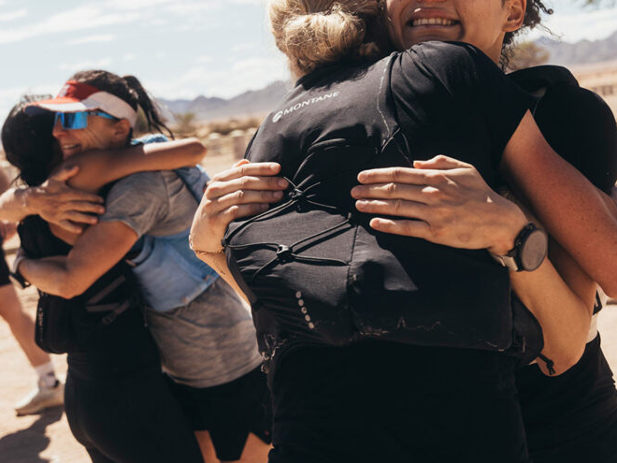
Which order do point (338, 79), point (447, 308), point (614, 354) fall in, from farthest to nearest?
1. point (614, 354)
2. point (338, 79)
3. point (447, 308)

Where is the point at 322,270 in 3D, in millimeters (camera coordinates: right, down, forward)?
(21, 60, 1263)

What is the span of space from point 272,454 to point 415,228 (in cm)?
47

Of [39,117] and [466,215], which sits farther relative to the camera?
[39,117]

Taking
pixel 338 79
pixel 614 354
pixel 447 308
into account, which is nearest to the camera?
pixel 447 308

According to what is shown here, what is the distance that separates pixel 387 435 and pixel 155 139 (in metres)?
1.75

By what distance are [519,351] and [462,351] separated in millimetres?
133

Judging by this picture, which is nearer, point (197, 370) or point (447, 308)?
point (447, 308)

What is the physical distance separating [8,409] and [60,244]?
3.45 meters

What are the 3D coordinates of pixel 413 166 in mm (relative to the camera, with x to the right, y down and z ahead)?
(169, -105, 1323)

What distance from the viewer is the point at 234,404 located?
272 cm

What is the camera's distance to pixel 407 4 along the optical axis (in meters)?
1.63

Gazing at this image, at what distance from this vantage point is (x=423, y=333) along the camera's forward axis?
48.2 inches

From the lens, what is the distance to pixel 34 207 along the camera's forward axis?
2.53m

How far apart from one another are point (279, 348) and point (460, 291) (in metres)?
0.34

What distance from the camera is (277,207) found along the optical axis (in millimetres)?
1416

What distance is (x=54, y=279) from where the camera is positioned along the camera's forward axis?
8.10ft

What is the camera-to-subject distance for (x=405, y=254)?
1250 mm

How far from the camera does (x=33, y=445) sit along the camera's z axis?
16.3 ft

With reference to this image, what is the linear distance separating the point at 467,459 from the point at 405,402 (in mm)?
128

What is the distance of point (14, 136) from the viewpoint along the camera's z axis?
270 cm

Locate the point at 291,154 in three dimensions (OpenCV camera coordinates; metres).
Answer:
(-0.03, -0.13, 1.41)

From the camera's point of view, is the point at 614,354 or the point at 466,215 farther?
the point at 614,354
